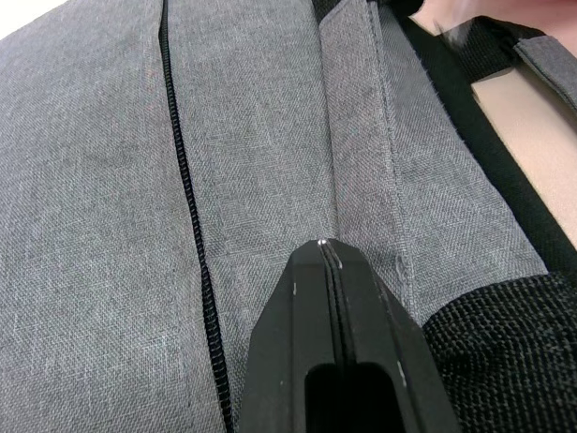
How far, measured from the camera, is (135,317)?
0.092 meters

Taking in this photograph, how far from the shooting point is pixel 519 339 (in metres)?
0.073

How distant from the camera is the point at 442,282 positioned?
0.091 metres

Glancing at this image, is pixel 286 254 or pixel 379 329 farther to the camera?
pixel 286 254

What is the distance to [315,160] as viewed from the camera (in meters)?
0.112

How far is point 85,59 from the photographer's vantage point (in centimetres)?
14.9

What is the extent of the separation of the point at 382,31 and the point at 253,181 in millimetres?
69

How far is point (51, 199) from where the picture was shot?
0.115 metres

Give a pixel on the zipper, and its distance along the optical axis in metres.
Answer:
[195,225], 0.104 metres

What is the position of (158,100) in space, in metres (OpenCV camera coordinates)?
(-0.045, -0.040, 0.126)

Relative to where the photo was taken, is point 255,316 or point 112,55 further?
point 112,55

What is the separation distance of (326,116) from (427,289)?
62 millimetres

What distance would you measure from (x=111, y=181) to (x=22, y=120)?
0.058m

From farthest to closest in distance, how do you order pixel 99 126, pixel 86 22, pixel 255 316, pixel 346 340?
pixel 86 22 > pixel 99 126 > pixel 255 316 > pixel 346 340

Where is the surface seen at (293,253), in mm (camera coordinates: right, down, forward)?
(1, 9, 86)

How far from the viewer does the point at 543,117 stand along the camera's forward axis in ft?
0.461

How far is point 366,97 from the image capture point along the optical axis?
107 millimetres

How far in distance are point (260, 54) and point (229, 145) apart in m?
0.039
